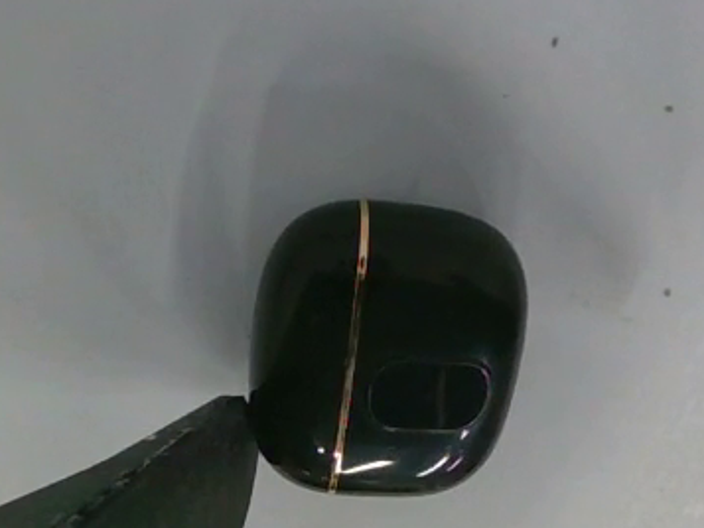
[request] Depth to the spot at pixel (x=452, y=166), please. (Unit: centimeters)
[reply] 14.5 centimeters
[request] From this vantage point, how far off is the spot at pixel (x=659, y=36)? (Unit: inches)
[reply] 5.4 inches
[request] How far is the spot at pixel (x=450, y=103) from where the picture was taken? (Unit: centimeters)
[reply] 14.0 centimeters
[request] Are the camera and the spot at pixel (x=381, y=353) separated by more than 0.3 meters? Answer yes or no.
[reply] no
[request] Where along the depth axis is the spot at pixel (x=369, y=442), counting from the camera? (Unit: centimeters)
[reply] 13.6 centimeters
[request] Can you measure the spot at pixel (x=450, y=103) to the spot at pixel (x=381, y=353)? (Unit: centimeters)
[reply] 4.3 centimeters
